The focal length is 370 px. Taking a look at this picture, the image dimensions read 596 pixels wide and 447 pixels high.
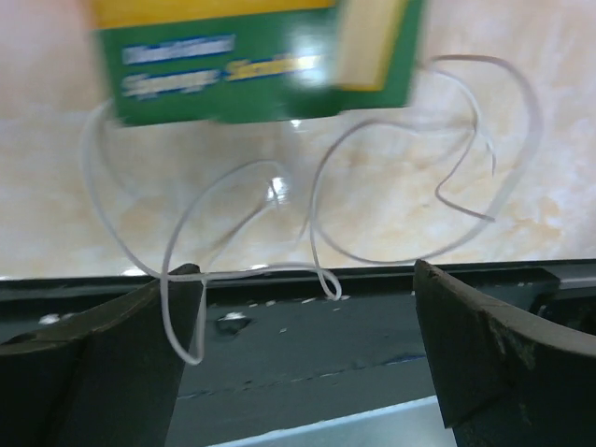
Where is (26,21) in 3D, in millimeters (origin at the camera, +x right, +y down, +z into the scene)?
(-82, -61, 111)

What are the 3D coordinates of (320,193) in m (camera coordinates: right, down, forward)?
(0.011, -0.015, 0.177)

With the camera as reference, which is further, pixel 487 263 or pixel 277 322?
pixel 487 263

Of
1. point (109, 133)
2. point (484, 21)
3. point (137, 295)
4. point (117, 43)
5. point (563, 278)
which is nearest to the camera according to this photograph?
point (117, 43)

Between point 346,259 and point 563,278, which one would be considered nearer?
point 346,259

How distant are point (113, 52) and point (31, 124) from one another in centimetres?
8.3

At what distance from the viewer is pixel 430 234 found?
0.22m

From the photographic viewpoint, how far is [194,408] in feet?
0.70

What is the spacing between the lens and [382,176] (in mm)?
184

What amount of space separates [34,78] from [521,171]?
24.1 centimetres

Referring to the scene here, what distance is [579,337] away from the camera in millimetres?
81

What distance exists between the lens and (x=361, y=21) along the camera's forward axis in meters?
0.08

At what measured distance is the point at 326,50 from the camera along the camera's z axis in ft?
0.25

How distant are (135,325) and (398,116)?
0.14 metres

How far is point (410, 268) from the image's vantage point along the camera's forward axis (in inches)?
9.00

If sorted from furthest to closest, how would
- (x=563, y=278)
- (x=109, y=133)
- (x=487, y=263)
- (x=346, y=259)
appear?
(x=563, y=278)
(x=487, y=263)
(x=346, y=259)
(x=109, y=133)

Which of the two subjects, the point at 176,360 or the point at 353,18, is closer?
the point at 353,18

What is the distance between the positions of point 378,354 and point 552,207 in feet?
0.51

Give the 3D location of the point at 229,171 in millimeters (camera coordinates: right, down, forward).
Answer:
(-29, -22, 156)

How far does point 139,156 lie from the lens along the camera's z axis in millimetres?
141

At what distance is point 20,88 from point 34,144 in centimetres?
1.9

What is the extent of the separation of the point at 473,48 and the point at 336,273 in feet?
0.43

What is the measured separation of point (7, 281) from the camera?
0.490ft
